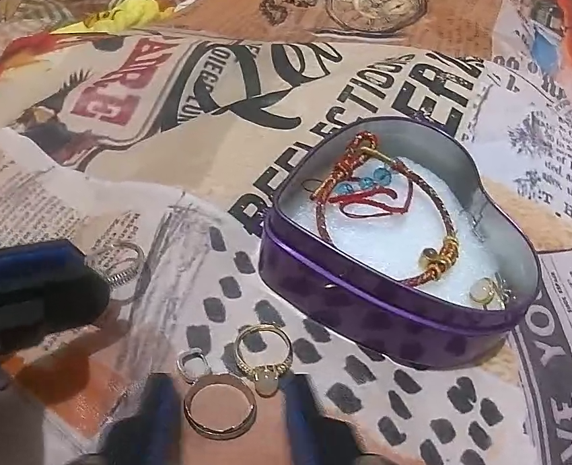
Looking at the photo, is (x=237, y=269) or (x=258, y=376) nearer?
(x=258, y=376)

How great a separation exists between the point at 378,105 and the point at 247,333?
0.531ft

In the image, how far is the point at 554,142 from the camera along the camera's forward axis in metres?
0.232

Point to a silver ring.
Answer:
(117, 261)

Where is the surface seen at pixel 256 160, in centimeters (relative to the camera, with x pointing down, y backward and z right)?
(-3.3, -18.8, -1.3)

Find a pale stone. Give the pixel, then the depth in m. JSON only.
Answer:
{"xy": [267, 383], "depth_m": 0.124}

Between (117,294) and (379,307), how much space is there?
8.9 cm

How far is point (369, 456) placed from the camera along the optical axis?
3.10 inches

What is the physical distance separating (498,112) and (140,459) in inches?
10.71

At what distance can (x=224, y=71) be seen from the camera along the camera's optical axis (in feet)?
0.887

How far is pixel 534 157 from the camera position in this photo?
21.9 centimetres

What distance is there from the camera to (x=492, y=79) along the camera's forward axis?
301 millimetres

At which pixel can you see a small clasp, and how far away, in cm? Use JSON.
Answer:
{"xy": [193, 363], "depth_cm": 12.6}

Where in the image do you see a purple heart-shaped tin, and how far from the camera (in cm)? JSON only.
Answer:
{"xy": [379, 315], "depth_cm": 12.6}

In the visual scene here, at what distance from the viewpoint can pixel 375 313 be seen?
0.412ft

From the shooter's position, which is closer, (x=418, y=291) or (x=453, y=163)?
(x=418, y=291)

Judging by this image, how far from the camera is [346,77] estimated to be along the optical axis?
9.65 inches

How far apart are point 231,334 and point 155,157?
10.9 centimetres

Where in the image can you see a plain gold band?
(219, 412)

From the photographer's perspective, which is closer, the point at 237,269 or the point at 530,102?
the point at 237,269

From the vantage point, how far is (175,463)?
0.100 meters

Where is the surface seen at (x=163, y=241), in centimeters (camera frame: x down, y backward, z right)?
(0.3, -15.2, -4.6)
